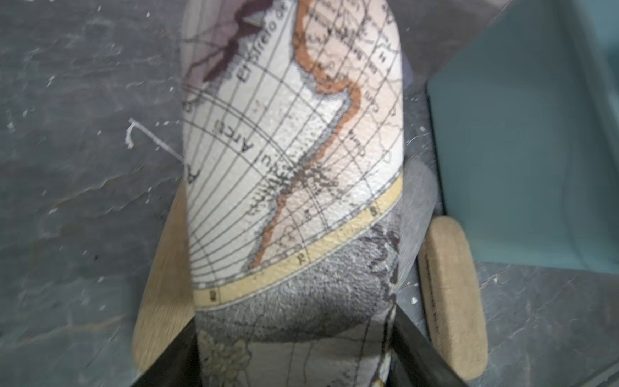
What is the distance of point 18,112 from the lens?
17.3cm

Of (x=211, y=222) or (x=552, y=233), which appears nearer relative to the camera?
(x=211, y=222)

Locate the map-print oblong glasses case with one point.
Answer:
[292, 158]

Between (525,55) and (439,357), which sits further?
(525,55)

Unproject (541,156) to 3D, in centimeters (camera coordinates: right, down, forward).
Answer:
(22.1, -3.3, 23.6)

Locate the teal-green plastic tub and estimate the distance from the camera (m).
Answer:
[528, 129], 0.247 m

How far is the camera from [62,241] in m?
0.170

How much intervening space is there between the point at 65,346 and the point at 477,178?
0.411 metres

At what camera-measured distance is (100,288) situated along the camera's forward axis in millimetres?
174

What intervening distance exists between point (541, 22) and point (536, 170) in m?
0.139

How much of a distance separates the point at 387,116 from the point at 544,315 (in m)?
0.508

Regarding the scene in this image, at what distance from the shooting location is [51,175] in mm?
174

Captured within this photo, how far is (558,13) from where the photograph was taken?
0.743 feet

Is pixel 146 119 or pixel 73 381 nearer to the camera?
pixel 73 381

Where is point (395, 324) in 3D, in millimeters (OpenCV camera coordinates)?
(30, 42, 85)

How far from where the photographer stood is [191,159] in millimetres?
60

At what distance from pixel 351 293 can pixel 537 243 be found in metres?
0.276

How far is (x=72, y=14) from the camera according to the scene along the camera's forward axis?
0.203m

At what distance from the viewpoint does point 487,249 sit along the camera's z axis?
0.944 feet
